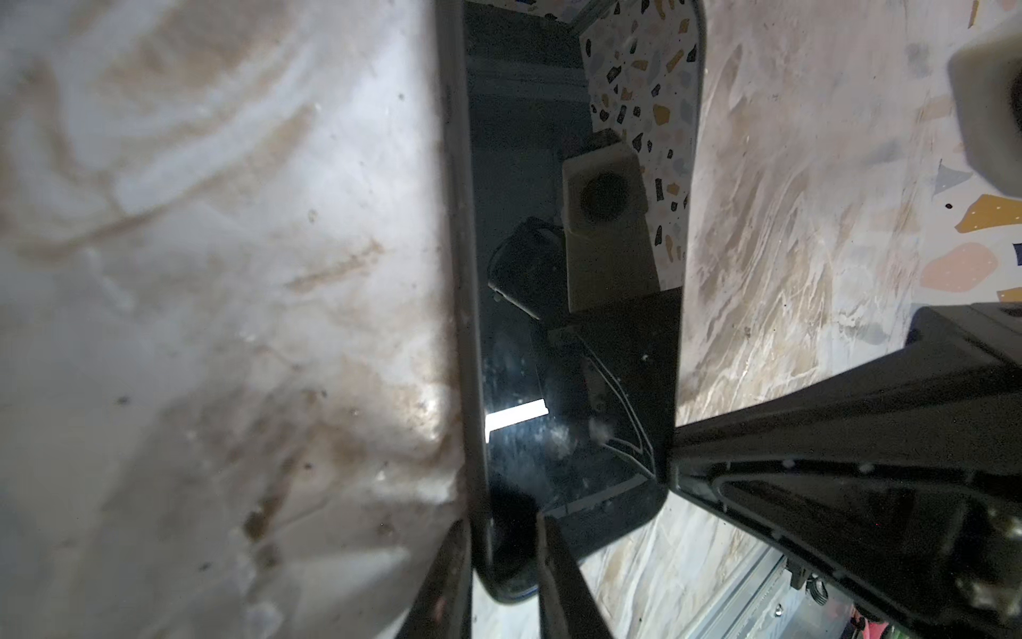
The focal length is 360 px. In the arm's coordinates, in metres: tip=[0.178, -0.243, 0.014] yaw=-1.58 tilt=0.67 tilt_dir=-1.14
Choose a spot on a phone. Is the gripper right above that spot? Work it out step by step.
Phone: pixel (594, 462)
Spot straight below the gripper: (498, 540)
Offset right in the image ≈ 0.033 m
Offset up in the image ≈ 0.011 m
Image right, in the arm's axes = (cos(yaw), sin(yaw)) = (cos(-1.58), sin(-1.58)) = (-0.009, -1.000)
Image up, in the arm's axes = (-sin(yaw), cos(yaw)) = (1.000, -0.009)
Move = offset right × image right + offset up × image up = 0.033 × (-0.009, -1.000) + 0.011 × (1.000, -0.009) = (0.011, -0.033) m
New position = tip + move = (0.178, -0.243) + (0.011, -0.033) = (0.189, -0.276) m
Distance to move = √(0.011² + (-0.033)²) = 0.035 m
Lined up (within 0.02 m)? 0.035 ≥ 0.02, so no
